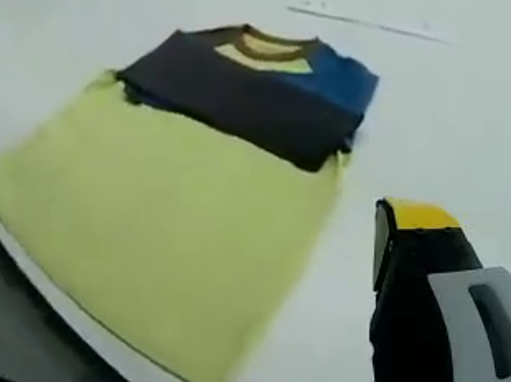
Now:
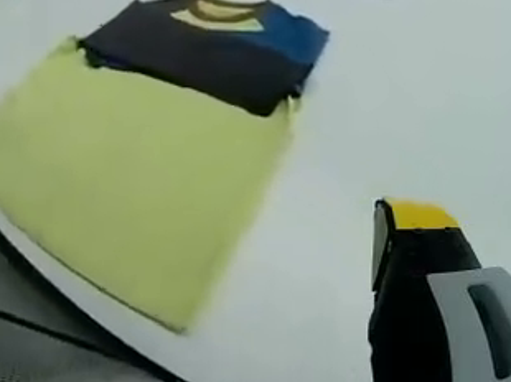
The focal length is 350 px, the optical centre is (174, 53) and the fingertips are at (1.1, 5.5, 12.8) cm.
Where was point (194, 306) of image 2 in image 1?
[228, 370]
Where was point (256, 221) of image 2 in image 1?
[298, 285]
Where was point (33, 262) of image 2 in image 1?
[64, 316]
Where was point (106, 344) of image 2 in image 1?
out of view
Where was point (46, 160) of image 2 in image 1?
[79, 206]
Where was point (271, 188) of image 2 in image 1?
[315, 250]
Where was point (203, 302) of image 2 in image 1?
[238, 366]
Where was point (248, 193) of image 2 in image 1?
[291, 255]
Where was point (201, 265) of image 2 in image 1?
[239, 330]
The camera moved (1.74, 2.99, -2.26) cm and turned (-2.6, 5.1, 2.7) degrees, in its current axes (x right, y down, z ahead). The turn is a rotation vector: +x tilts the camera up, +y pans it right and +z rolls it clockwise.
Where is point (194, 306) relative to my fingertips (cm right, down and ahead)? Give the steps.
Match in image 1: (228, 370)
Lens distortion: too large to triangulate
Depth by eye ≈ 19.7 cm
Right of the camera ≈ 1.4 cm
Down from the camera ≈ 17.7 cm
From the fingertips = (right, down, depth) - fingertips = (1.4, 17.7, 19.7) - (1.1, 5.5, 12.8) = (0.3, 12.2, 6.9) cm
Between the fingers? no
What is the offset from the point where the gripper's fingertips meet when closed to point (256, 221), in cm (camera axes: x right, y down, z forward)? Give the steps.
Match in image 1: (298, 285)
Lens distortion: too large to triangulate
Depth by eye ≈ 24.7 cm
Right of the camera ≈ 6.4 cm
Down from the camera ≈ 13.2 cm
From the fingertips = (right, down, depth) - fingertips = (6.4, 13.2, 24.7) - (1.1, 5.5, 12.8) = (5.3, 7.7, 11.9) cm
Between the fingers? no
